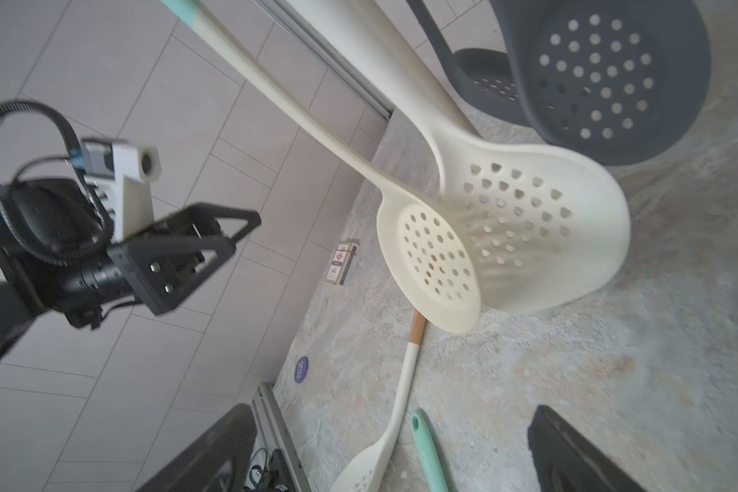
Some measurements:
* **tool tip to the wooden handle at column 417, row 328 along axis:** 228 millimetres
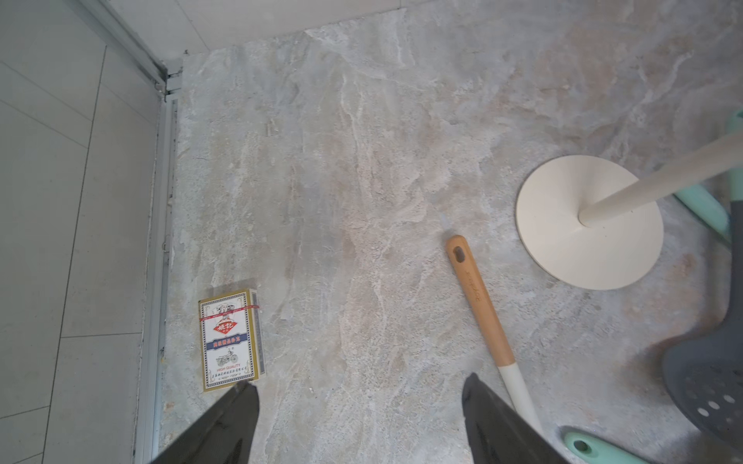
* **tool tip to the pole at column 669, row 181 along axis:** 119 millimetres
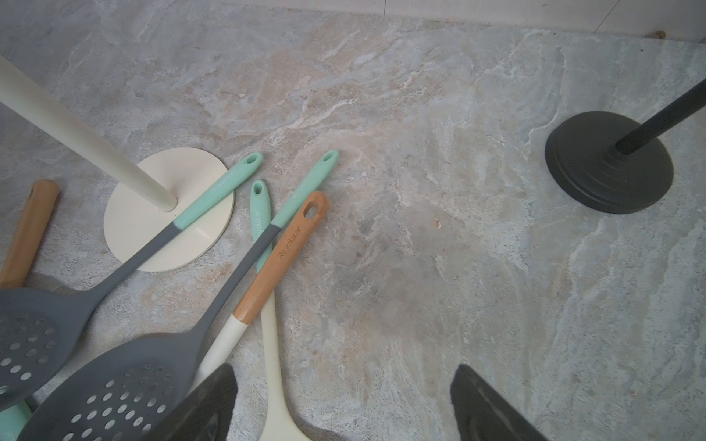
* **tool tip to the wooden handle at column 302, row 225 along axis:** 141 millimetres
